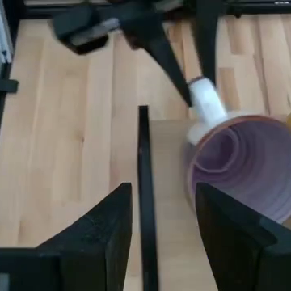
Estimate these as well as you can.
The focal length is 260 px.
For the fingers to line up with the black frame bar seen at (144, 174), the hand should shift 0.3 in left.
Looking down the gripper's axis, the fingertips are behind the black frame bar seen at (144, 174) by 5.0 in.
